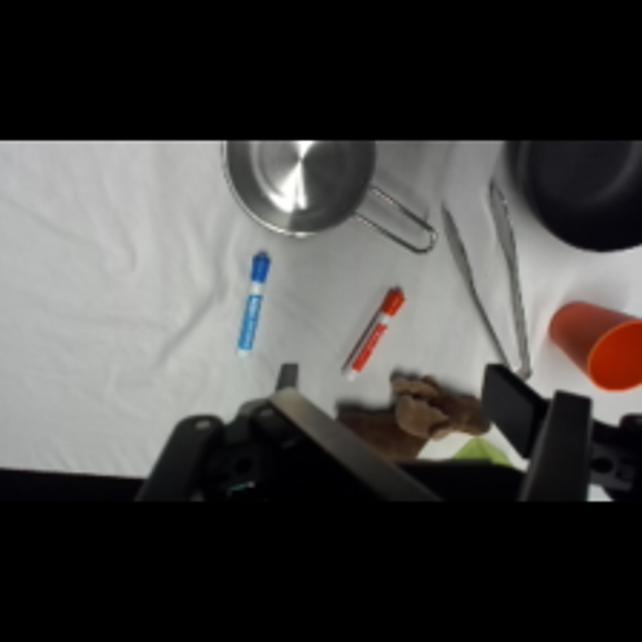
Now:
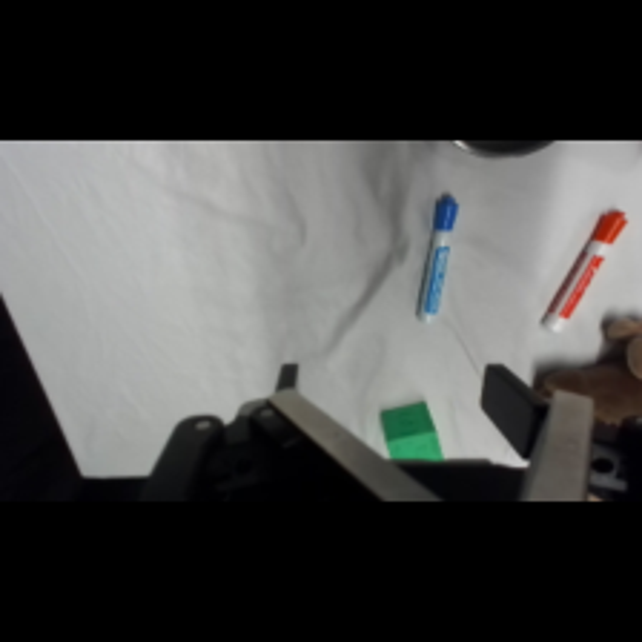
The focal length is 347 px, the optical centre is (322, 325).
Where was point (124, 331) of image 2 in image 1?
out of view
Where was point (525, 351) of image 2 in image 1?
[330, 391]
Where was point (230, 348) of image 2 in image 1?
[58, 352]
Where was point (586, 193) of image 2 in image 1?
[375, 271]
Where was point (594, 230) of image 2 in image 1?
[384, 302]
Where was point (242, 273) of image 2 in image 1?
[71, 285]
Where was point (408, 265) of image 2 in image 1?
[229, 304]
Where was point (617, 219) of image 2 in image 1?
[396, 297]
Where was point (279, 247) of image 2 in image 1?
[109, 268]
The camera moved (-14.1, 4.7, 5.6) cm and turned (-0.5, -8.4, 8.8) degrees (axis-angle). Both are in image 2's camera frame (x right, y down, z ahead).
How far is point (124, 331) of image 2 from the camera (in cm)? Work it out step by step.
In image 1: out of view, so can't triangulate
Estimated depth ≈ 40.9 cm
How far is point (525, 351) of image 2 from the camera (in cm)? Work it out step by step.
In image 1: (330, 391)
Lens distortion: small
Corrected for the turn = (330, 391) rotated by (0.5, 8.4, -8.8) degrees = (391, 383)
Parallax in x = 391 - 525 = -134 px
Pixels from centre = 391 - 322 = 69 px
Depth = (focal length * move right - pixels from centre * move ahead) / parallax = (347 * (-14.1) - 69 * 5.6) / (-134) = (-4892.7 - 386.4) / (-134) = -5279.1 / (-134) = 39.4 cm
